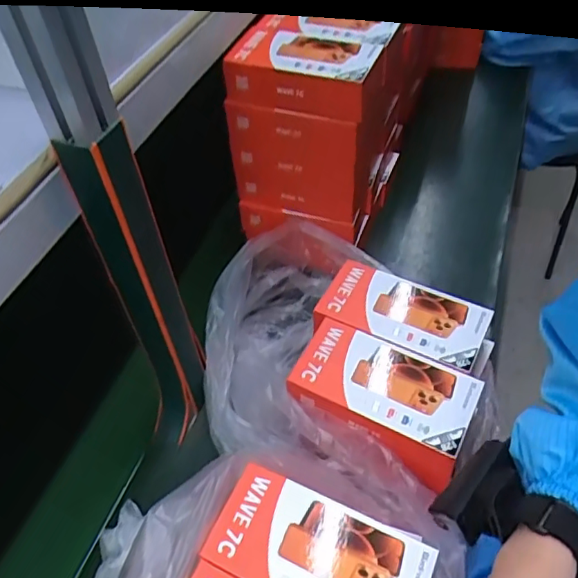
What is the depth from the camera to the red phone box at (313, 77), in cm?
72.3
